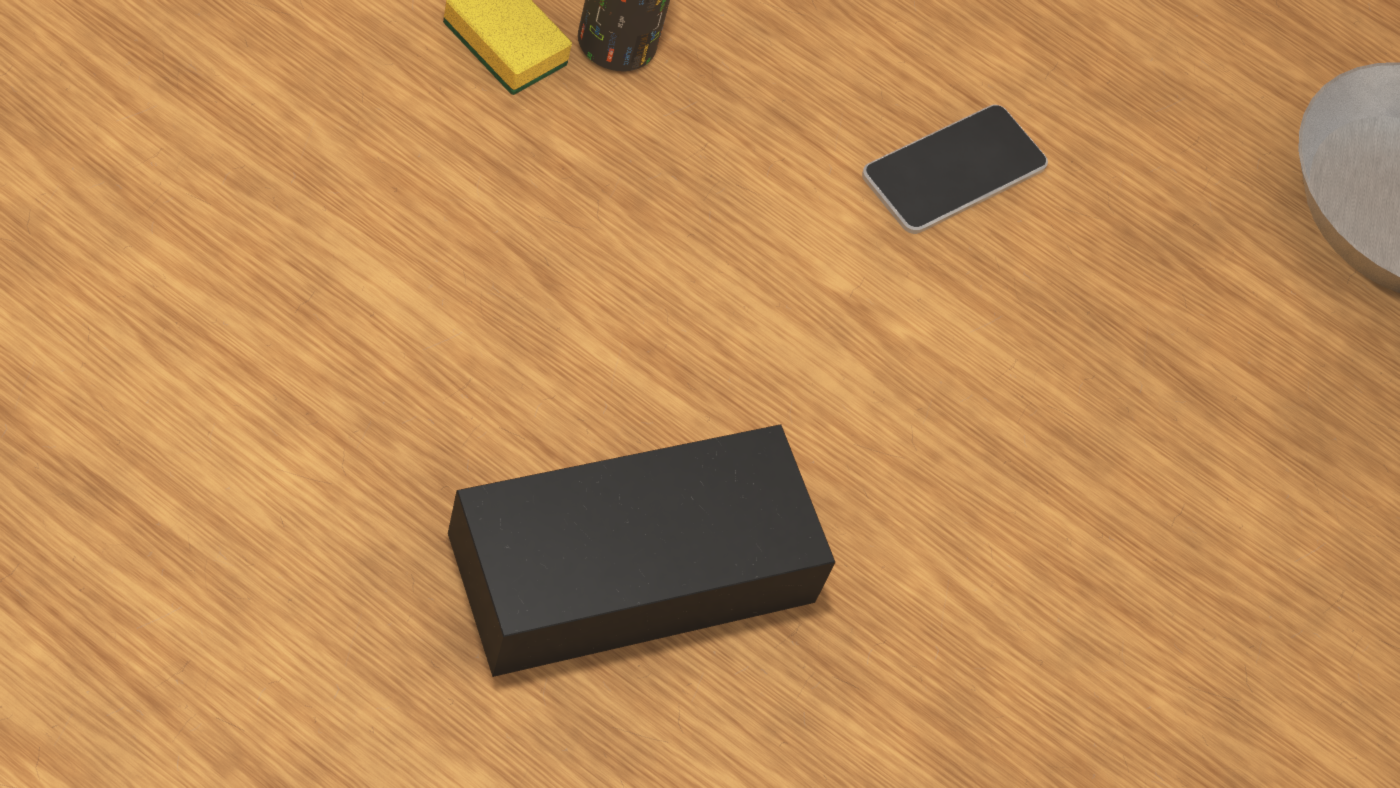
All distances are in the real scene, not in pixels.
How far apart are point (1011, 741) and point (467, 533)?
0.415 m

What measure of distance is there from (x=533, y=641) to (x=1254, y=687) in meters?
0.542

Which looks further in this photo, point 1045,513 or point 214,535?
point 1045,513

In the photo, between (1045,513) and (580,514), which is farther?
(1045,513)

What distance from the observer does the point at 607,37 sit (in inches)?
75.60

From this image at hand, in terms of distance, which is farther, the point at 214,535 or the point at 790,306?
the point at 790,306

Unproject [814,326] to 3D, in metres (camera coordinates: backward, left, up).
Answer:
(-1.864, -0.089, 0.052)

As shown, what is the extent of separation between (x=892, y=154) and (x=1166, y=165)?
0.795 ft

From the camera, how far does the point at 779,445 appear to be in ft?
5.653

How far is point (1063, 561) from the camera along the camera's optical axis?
179.4 centimetres

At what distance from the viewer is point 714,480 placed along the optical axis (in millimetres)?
1698

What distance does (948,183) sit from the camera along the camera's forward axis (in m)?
1.952

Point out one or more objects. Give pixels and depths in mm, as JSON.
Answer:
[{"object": "box", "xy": [637, 548], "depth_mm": 1658}]

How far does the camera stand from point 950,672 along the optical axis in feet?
5.669

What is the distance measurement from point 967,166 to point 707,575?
487 mm

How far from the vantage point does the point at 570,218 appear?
1.874 metres

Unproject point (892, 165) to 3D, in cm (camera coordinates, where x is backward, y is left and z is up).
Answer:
(-195.1, -15.6, 18.6)

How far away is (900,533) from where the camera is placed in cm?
178.1
